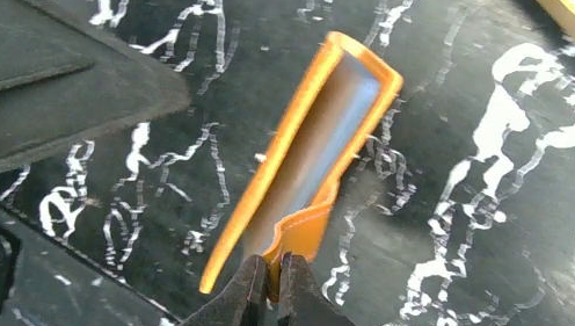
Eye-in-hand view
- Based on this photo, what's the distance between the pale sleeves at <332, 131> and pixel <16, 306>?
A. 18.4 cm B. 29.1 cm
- B. 29.1 cm
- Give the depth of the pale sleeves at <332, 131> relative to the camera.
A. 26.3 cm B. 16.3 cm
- B. 16.3 cm
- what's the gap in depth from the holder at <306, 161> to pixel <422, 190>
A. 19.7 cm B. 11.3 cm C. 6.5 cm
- C. 6.5 cm
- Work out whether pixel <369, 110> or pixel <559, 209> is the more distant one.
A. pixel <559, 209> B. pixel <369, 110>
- A. pixel <559, 209>
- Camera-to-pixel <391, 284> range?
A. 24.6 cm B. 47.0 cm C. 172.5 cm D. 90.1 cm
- A. 24.6 cm
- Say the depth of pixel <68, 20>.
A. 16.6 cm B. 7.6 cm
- A. 16.6 cm
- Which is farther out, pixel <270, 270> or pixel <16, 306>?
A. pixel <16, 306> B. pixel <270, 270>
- A. pixel <16, 306>
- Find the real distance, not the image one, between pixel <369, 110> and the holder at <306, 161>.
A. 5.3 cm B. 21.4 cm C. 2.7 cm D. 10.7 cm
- C. 2.7 cm
